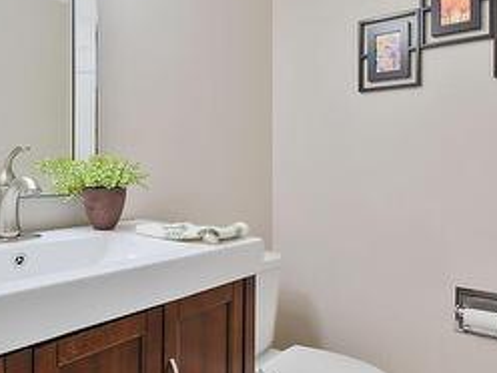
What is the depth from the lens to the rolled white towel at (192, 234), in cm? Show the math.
Edges: (136, 232), (248, 232)
True size across the line of sight ≈ 29.0 cm
Apparent size = 248 - 136 = 112 px
Focal length ≈ 450 px
Distance = focal length · true size / apparent size = 450 · 29.0 / 112 = 116.5 cm
